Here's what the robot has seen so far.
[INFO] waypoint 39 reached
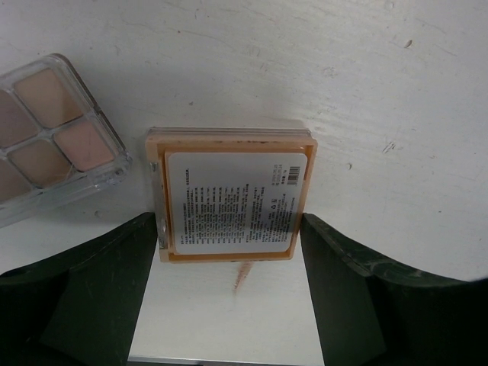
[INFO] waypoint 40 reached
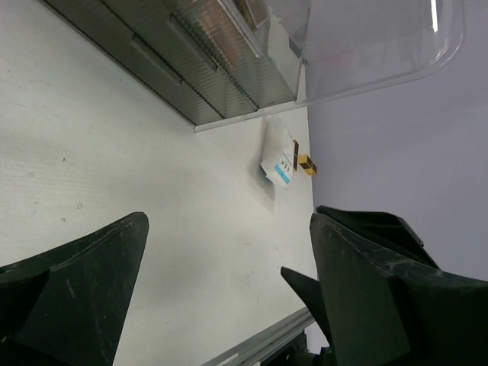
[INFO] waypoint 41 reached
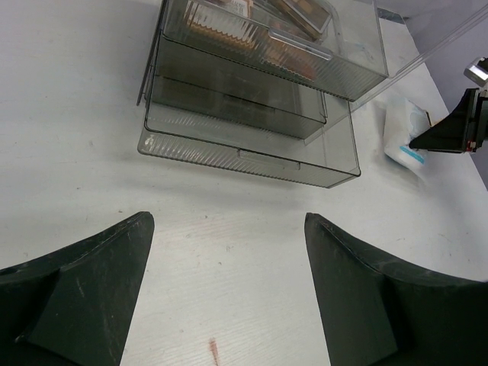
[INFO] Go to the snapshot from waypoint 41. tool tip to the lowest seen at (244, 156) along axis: 5 inches
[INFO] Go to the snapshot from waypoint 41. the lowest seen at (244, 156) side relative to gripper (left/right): right
